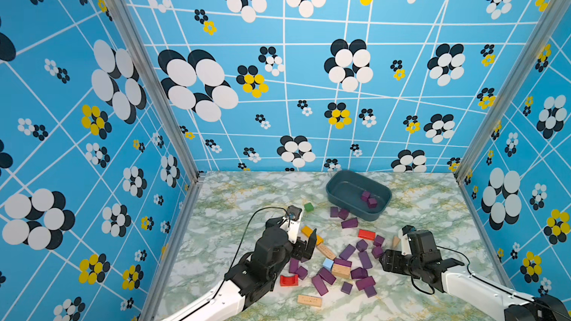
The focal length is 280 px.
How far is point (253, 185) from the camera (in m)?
1.20
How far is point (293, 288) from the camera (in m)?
0.91
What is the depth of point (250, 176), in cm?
123.6
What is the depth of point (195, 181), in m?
1.25
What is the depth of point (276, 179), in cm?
121.9
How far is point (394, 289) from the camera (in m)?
0.90
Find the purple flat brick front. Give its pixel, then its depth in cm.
(361, 283), 91.7 cm
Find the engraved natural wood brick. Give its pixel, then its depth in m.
(326, 251), 0.976 m
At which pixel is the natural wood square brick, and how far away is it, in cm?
(338, 270), 91.8 cm
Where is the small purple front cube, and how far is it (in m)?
(346, 288), 0.899 m
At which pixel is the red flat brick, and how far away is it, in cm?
(369, 235), 101.4 cm
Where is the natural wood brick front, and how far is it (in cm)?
(305, 299), 87.1 cm
